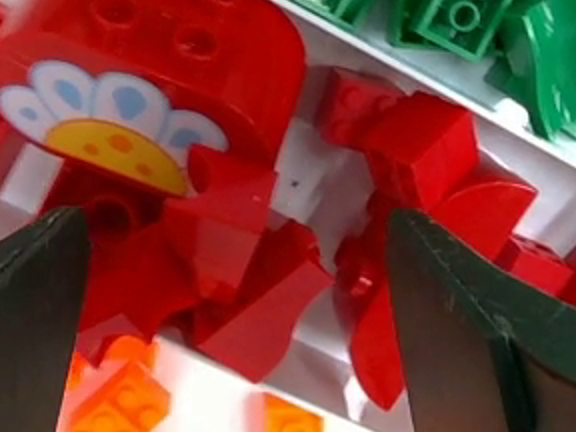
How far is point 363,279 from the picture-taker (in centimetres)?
18.5

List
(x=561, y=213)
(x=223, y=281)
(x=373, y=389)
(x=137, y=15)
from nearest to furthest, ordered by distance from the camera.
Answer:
(x=137, y=15), (x=223, y=281), (x=373, y=389), (x=561, y=213)

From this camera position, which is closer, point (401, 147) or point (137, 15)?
point (137, 15)

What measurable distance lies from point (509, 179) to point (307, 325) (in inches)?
2.74

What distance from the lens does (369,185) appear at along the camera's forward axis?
20.4cm

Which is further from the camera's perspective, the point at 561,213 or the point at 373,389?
the point at 561,213

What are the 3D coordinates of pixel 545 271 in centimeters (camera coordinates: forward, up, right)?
(19.6, -1.3, 6.3)

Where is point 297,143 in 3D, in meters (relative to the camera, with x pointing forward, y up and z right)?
(0.198, 0.019, 0.002)

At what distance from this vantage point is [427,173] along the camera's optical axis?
16.9 cm

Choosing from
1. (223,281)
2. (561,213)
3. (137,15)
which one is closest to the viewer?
(137,15)

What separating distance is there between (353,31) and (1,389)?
0.114 m

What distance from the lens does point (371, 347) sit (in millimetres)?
185

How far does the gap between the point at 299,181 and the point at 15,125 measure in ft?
0.236

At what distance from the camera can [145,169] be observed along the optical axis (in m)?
0.167

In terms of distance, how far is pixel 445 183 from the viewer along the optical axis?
17.4 centimetres

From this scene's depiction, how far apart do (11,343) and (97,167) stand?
69mm

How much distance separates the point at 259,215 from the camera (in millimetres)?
154

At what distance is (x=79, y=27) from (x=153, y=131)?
25 mm

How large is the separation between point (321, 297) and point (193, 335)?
0.046 metres

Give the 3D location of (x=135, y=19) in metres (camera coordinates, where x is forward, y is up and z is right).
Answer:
(0.143, 0.037, -0.029)

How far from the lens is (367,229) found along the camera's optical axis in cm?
19.8

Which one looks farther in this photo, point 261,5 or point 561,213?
point 561,213

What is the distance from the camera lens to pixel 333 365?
21.4 cm
